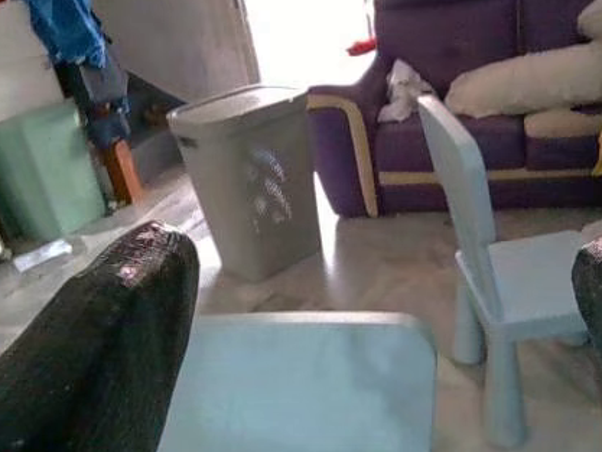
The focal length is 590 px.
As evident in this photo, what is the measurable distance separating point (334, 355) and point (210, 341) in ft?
0.376

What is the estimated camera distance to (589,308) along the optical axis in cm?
9.6

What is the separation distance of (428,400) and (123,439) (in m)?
0.471

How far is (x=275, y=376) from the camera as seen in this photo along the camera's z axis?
53.2 centimetres

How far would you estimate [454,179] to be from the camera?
3.319 feet

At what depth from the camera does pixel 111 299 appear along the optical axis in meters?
0.074

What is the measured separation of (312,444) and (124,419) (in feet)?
1.639

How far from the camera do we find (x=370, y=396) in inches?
20.32

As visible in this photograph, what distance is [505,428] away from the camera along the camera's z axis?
1.104 meters

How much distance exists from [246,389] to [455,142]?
532mm

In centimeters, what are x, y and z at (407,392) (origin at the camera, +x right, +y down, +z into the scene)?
(9.4, 14.5, 50.7)

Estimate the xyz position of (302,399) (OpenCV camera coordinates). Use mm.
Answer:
(2, 156, 530)

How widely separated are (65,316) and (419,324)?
1.505 ft

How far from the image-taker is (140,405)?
0.077 metres

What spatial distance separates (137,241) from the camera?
0.092 metres

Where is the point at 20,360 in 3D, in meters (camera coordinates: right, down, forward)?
(-0.030, 0.015, 0.066)

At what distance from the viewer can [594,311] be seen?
0.094m
